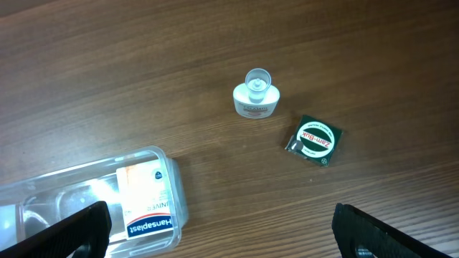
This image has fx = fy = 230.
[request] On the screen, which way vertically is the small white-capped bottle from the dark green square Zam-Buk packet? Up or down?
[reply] up
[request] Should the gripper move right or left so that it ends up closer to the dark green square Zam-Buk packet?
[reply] right
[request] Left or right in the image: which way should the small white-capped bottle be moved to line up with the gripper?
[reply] left
